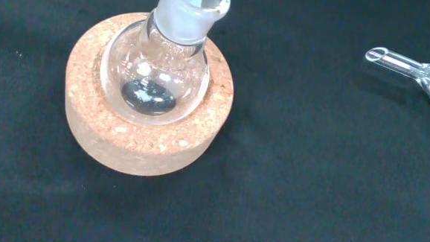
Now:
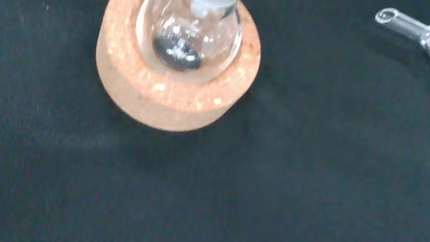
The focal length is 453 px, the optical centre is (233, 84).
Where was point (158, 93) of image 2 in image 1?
[119, 136]
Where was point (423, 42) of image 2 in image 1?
[419, 80]
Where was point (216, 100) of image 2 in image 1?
[181, 142]
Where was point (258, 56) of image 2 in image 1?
[230, 97]
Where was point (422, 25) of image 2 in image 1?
[414, 63]
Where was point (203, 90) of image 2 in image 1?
[168, 132]
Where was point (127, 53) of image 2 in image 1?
[89, 95]
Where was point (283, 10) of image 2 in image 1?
[266, 51]
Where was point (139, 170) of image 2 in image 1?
[103, 218]
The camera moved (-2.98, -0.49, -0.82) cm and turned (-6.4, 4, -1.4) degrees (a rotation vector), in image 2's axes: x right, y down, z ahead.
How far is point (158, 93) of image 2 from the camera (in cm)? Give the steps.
In image 1: (119, 136)
Lens distortion: small
Without the rotation = (119, 136) rotated by (6.4, -4, 1.4) degrees = (85, 82)
Shift in x = 85 - 158 = -73 px
Pixels from centre = 85 - 233 = -148 px
Depth = (focal length * move right - pixels from centre * move ahead) / shift = (453 * (-2.98) - (-148) * (-0.82)) / (-73) = (-1349.94 - 121.36) / (-73) = -1471.3 / (-73) = 20.2 cm
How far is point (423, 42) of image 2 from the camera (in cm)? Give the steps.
In image 1: (419, 80)
Lens distortion: small
Without the rotation = (419, 80) rotated by (6.4, -4, 1.4) degrees = (385, 34)
Shift in x = 385 - 423 = -38 px
Pixels from centre = 385 - 233 = 152 px
Depth = (focal length * move right - pixels from centre * move ahead) / shift = (453 * (-2.98) - 152 * (-0.82)) / (-38) = (-1349.94 - (-124.64)) / (-38) = -1225.3 / (-38) = 32.2 cm
